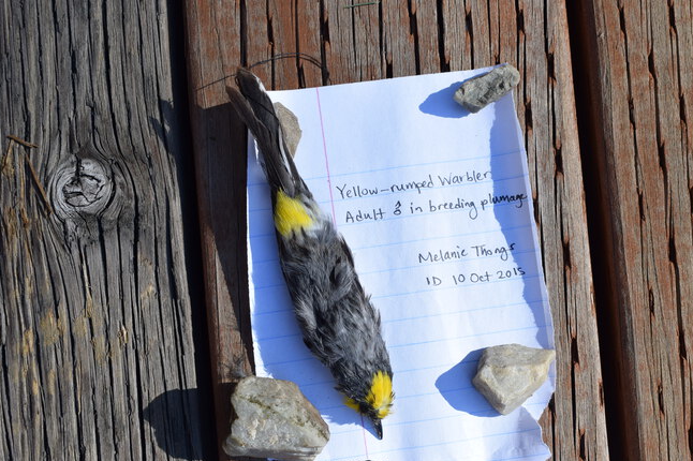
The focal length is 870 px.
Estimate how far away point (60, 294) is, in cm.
30.5
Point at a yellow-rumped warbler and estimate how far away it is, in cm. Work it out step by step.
Pixel: (318, 268)
Endpoints: (240, 69), (379, 435)
Span in pixels = sqrt((379 - 240)^2 + (435 - 69)^2) = 392 px
Real span: about 13.5 cm
Depth = focal length * real span / span in pixels = 870 * 13.5 / 392 = 30.0 cm
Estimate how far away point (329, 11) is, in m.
0.31
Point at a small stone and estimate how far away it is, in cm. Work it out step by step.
Pixel: (275, 422)
Endpoints: (231, 401), (326, 443)
Span in pixels = sqrt((326 - 231)^2 + (443 - 401)^2) = 104 px
Real span: about 3.5 cm
Depth = focal length * real span / span in pixels = 870 * 3.5 / 104 = 29.3 cm
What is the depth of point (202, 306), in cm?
31.3
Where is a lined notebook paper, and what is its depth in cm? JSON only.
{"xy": [415, 266], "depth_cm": 31.0}
